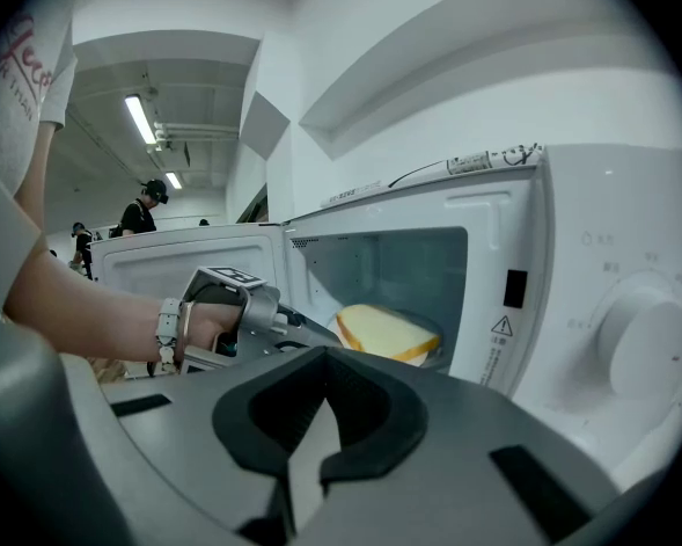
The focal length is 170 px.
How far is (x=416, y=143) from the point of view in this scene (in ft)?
1.322

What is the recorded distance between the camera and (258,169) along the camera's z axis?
49.66 inches

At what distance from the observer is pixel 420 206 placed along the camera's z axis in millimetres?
118

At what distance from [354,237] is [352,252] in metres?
0.040

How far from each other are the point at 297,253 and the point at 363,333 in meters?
0.188

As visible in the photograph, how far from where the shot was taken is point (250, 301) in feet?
0.469

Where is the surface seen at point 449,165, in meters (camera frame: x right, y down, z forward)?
(0.078, -0.075, 0.101)

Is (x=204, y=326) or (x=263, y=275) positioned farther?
(x=263, y=275)

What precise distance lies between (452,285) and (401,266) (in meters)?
0.139

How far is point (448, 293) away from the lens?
0.350 meters

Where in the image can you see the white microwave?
[587,261]

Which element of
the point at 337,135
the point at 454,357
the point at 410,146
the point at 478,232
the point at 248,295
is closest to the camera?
the point at 478,232

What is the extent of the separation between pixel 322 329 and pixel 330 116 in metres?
0.781

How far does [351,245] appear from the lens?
0.422 m

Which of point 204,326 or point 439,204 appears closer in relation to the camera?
point 439,204

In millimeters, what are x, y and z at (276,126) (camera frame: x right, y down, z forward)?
(-291, -665, 619)

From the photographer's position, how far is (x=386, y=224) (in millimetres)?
145

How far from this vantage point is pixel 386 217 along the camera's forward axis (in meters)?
0.143
